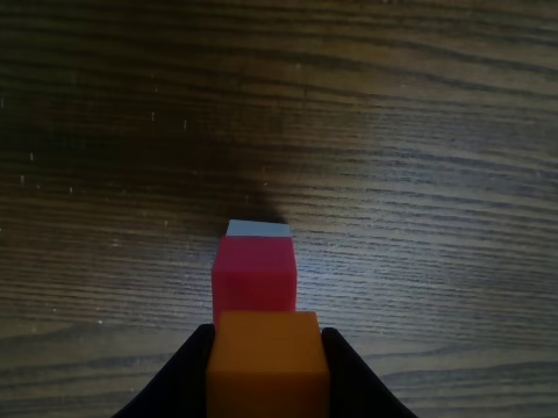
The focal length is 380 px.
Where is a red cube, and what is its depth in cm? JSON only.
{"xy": [252, 276], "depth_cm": 11.5}
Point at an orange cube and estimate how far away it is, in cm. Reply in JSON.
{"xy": [262, 372], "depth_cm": 7.8}
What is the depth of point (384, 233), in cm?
16.5
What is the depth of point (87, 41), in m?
0.142
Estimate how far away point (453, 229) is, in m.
0.164
